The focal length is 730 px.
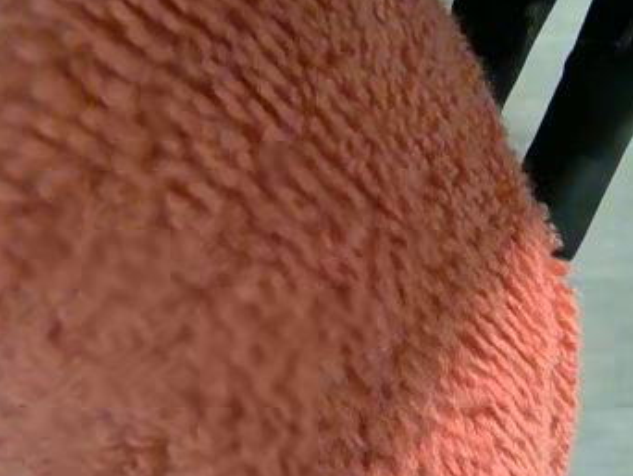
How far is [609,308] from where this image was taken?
52.5cm

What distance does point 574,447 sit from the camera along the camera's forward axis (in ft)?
1.649

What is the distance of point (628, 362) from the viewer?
513mm

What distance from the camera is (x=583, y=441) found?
503mm

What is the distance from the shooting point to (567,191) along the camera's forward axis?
307mm

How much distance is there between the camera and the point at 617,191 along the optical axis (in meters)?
0.546
